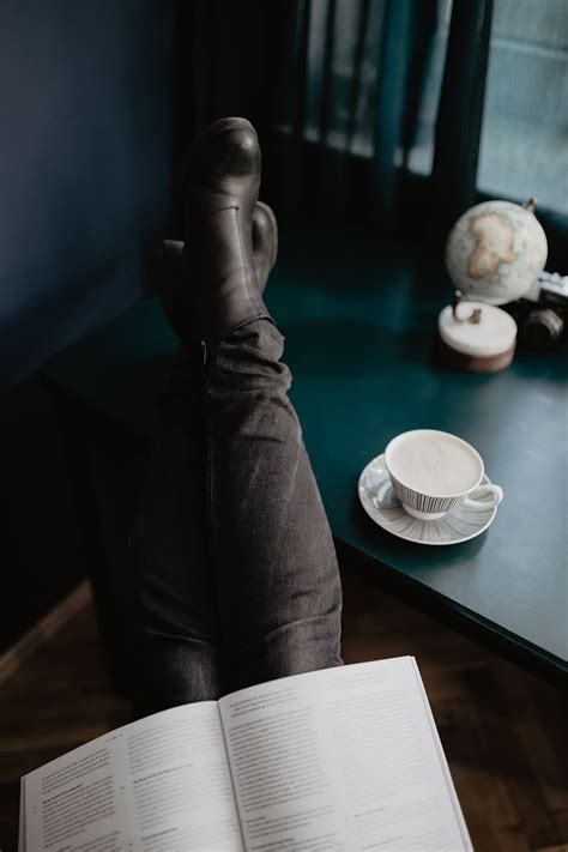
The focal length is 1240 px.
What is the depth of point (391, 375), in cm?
146.3
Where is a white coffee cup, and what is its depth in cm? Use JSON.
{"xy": [436, 473], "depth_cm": 126.6}
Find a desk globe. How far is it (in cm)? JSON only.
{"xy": [489, 282], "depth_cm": 142.1}
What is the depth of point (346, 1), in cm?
160.5
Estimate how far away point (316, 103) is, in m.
1.73
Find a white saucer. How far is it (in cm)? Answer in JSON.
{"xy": [414, 526], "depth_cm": 127.1}
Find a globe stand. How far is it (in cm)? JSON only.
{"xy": [476, 337], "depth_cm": 145.7}
